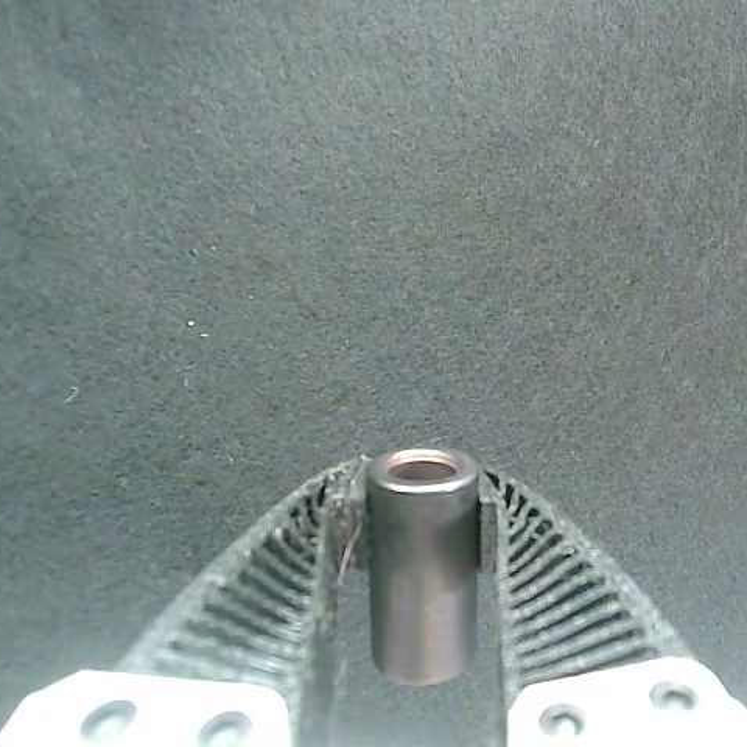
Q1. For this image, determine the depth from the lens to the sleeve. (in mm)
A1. Around 122 millimetres.

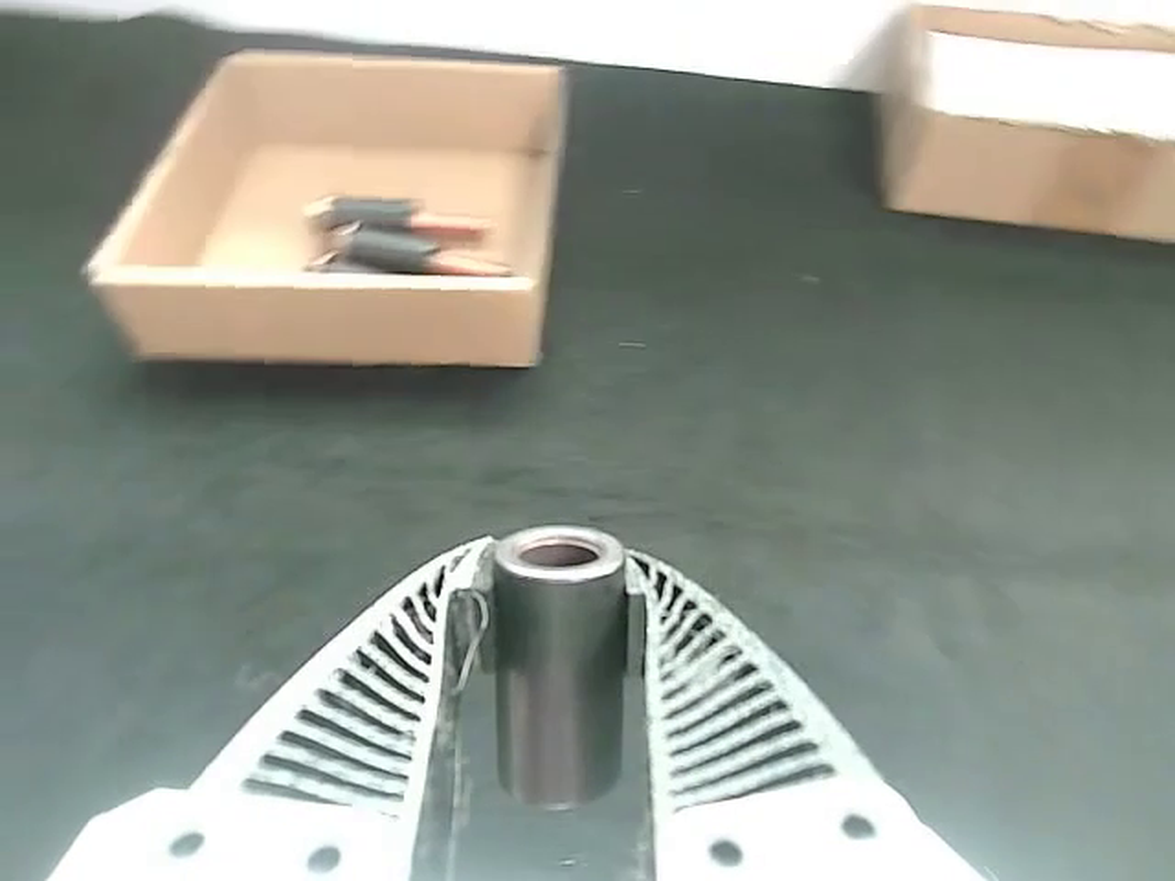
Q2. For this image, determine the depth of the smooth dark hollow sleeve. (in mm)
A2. Around 121 millimetres.

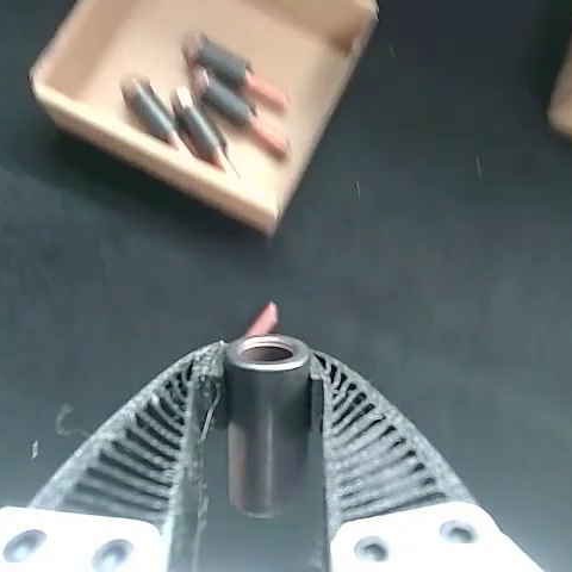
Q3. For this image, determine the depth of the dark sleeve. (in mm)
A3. Around 121 millimetres.

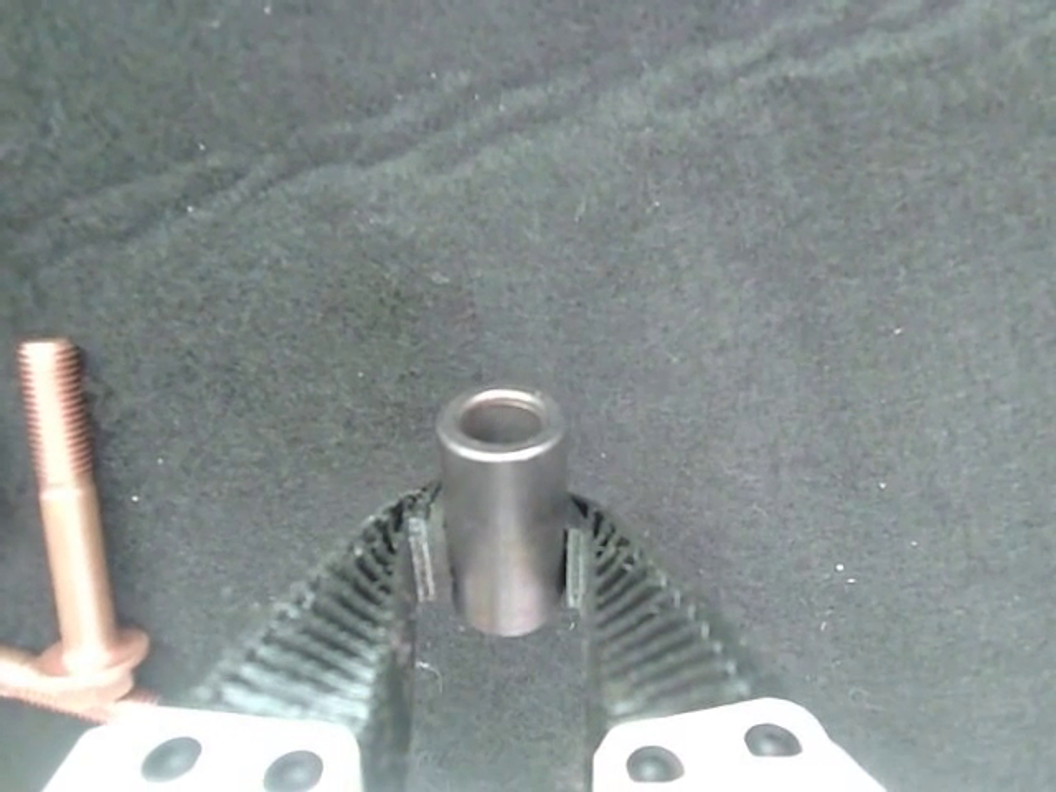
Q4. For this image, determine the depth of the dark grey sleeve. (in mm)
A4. Around 104 millimetres.

